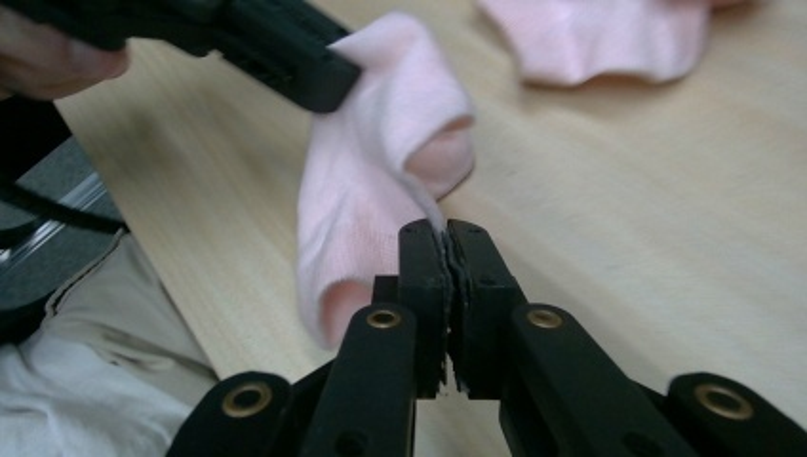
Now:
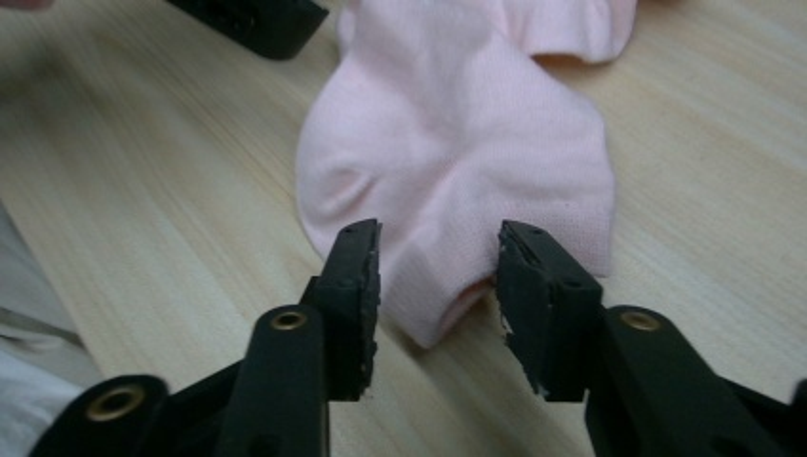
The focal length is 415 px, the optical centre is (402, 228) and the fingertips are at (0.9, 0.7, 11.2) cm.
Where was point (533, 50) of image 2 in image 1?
[600, 69]
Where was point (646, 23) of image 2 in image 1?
[724, 35]
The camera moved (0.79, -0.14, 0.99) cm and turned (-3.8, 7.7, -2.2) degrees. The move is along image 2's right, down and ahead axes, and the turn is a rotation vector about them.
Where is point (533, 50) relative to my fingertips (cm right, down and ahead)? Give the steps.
Match in image 1: (600, 69)
Lens distortion: small
Corrected for the turn = (600, 69) rotated by (3.8, -7.7, 2.2) degrees = (546, 53)
Shift in x = 546 - 533 = 13 px
Pixels from centre = 546 - 402 = 144 px
Depth = (focal length × move right - pixels from centre × move ahead) / shift = (415 × 0.79 - 144 × 0.99) / 13 = (327.85 - 142.56) / 13 = 185.29 / 13 = 14.3 cm
Right of the camera = (x - centre x) × depth / focal length = (533 - 402) × 14.3 / 415 = 4.5 cm
Down from the camera = (y - centre y) × depth / focal length = (50 - 228) × 14.3 / 415 = -6.1 cm
Offset = (right, down, depth) - fingertips = (4.5, -6.1, 14.3) - (0.9, 0.7, 11.2) = (3.6, -6.8, 3.1) cm
Between the fingers? no
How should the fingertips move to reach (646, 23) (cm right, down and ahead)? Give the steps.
Match in image 1: (724, 35)
Lens distortion: small, but the shift is too small to rely on once the turn is undone
Depth by eye ≈ 14.9 cm
Right of the camera = (x - centre x) × depth / focal length = (646 - 402) × 14.9 / 415 = 8.8 cm
Down from the camera = (y - centre y) × depth / focal length = (23 - 228) × 14.9 / 415 = -7.4 cm
Offset = (right, down, depth) - fingertips = (8.8, -7.4, 14.9) - (0.9, 0.7, 11.2) = (7.9, -8.1, 3.7) cm
Between the fingers? no
